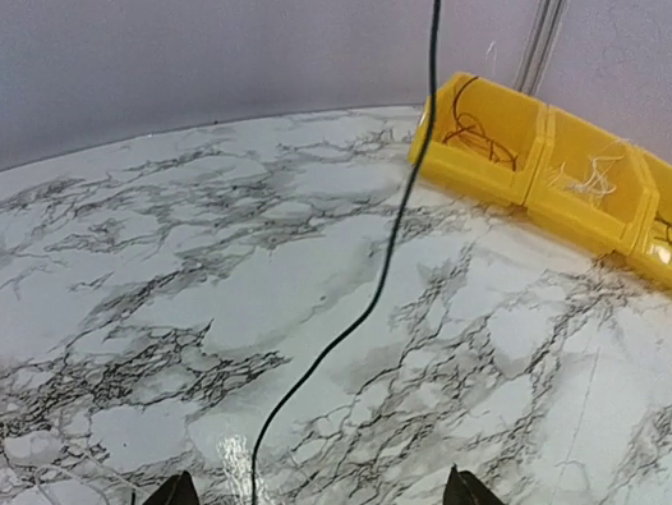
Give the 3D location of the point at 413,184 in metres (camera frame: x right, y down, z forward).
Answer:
(0.075, -0.066, 0.411)

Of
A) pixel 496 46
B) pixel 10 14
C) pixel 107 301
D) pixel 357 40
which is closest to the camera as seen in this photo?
pixel 107 301

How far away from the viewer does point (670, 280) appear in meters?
0.347

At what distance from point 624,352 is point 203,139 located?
0.454 m

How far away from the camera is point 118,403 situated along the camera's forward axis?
0.216 metres

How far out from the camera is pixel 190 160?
409 mm

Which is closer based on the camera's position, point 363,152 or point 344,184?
point 344,184

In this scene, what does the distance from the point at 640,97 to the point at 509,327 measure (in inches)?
19.74

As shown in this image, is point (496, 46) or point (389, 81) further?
point (496, 46)

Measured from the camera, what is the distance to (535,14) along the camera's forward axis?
2.002 ft

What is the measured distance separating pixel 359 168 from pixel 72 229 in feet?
0.916

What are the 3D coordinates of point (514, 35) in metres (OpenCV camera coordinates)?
(0.301, -0.366, 0.625)

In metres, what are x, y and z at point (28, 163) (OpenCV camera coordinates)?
(-0.340, -0.104, 0.389)

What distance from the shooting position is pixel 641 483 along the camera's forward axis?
209 mm

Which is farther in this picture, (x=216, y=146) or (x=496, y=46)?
(x=496, y=46)

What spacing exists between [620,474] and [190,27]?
0.556m

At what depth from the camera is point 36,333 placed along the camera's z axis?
0.238 meters

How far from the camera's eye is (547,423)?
241 mm

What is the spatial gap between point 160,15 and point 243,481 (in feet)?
1.440

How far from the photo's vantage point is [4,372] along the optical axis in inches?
8.32

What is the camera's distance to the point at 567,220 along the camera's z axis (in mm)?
369

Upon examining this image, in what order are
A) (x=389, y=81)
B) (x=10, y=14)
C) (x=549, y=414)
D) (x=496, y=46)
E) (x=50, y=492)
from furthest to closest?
1. (x=496, y=46)
2. (x=389, y=81)
3. (x=10, y=14)
4. (x=549, y=414)
5. (x=50, y=492)
